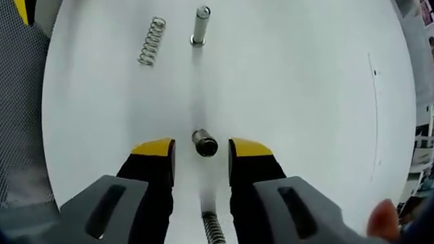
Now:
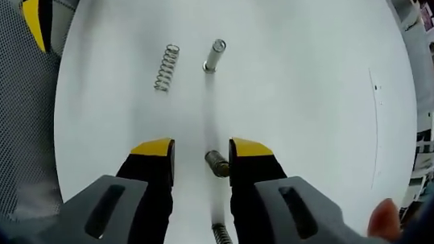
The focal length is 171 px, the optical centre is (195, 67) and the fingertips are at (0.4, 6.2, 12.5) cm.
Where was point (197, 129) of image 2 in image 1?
[184, 107]
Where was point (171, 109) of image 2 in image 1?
[157, 85]
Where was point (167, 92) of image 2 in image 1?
[152, 66]
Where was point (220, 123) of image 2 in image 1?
[208, 100]
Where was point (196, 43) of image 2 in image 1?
[184, 16]
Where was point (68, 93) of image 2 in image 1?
[56, 72]
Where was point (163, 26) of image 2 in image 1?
[149, 0]
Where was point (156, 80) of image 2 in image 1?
[141, 53]
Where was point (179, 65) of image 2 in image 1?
[165, 38]
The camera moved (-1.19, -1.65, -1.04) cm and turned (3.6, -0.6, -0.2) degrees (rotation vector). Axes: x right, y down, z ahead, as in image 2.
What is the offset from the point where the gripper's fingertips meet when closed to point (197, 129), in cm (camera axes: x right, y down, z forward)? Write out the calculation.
Same point in image 1: (184, 107)
Lens distortion: small
Corrected for the turn = (184, 107) rotated by (-3.6, 0.6, 0.2) degrees = (185, 118)
Parallax in x = 185 − 197 = -12 px
Pixels from centre = 185 − 195 = -10 px
Depth = (focal length × move right − pixels from centre × move ahead) / parallax = (171 × (-1.19) − (-10) × (-1.04)) / (-12) = (-203.49 − 10.4) / (-12) = -213.89 / (-12) = 17.8 cm
Right of the camera ≈ 0.2 cm
Down from the camera ≈ 6.7 cm
Offset = (right, down, depth) − fingertips = (0.2, 6.7, 17.8) − (0.4, 6.2, 12.5) = (-0.2, 0.5, 5.3) cm
Would closing now pinch that exact spot? no
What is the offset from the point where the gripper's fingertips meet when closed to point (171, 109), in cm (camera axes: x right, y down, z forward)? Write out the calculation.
Same point in image 1: (157, 85)
Lens distortion: small
Corrected for the turn = (157, 85) rotated by (-3.6, 0.6, 0.2) degrees = (158, 96)
Parallax in x = 158 − 171 = -13 px
Pixels from centre = 158 − 195 = -37 px
Depth = (focal length × move right − pixels from centre × move ahead) / parallax = (171 × (-1.19) − (-37) × (-1.04)) / (-13) = (-203.49 − 38.48) / (-13) = -241.97 / (-13) = 18.6 cm
Right of the camera ≈ -2.7 cm
Down from the camera ≈ 4.7 cm
Offset = (right, down, depth) − fingertips = (-2.7, 4.7, 18.6) − (0.4, 6.2, 12.5) = (-3.1, -1.5, 6.1) cm
Would closing now pinch that exact spot? no
